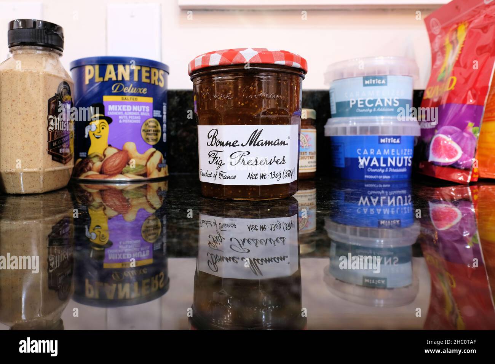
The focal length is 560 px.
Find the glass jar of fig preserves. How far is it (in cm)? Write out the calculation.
Location: (248, 122)
Edge pixels: (248, 48), (248, 198)
Span in pixels = 198 - 48 = 150 px
Physical span ≈ 10.9 cm
Distance = focal length × physical span / span in pixels = 560 × 10.9 / 150 = 40.7 cm
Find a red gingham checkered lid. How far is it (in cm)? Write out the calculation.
Location: (248, 58)
Edge pixels: (189, 62), (305, 60)
Span in pixels = √((305 - 189)² + (62 - 60)²) = 116 px
Physical span ≈ 8.2 cm
Distance = focal length × physical span / span in pixels = 560 × 8.2 / 116 = 39.6 cm
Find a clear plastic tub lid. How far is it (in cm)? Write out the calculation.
Location: (372, 126)
Edge pixels: (324, 126), (419, 126)
Span in pixels = 419 - 324 = 95 px
Physical span ≈ 9.2 cm
Distance = focal length × physical span / span in pixels = 560 × 9.2 / 95 = 54.2 cm
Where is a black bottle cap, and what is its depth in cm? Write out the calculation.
Location: (35, 34)
Edge pixels: (8, 31), (63, 36)
Span in pixels = √((63 - 8)² + (36 - 31)²) = 55 px
Physical span ≈ 4.5 cm
Distance = focal length × physical span / span in pixels = 560 × 4.5 / 55 = 45.8 cm
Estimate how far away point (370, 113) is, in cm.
54.8
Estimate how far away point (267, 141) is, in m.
0.407
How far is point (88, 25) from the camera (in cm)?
61.7
